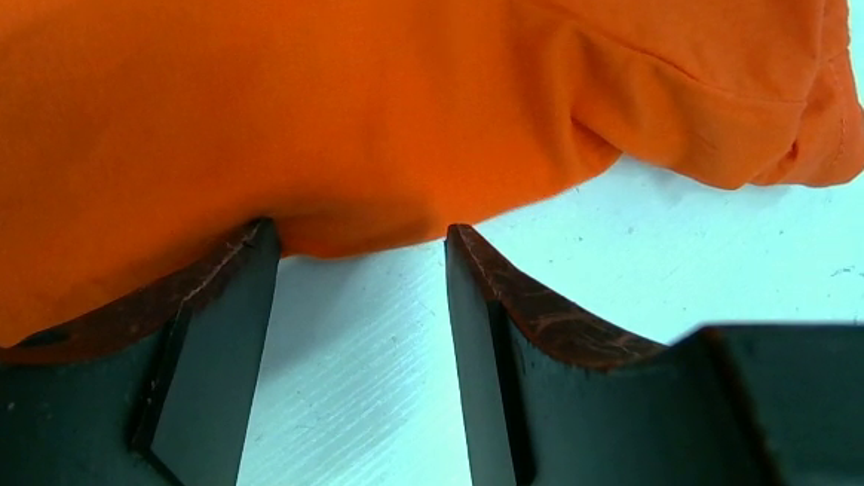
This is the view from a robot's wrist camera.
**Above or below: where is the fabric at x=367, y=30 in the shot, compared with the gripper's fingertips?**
Above.

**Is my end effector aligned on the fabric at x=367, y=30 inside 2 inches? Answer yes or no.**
Yes.

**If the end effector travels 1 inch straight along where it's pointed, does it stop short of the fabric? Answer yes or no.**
Yes.

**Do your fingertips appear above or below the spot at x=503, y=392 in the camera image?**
Above.

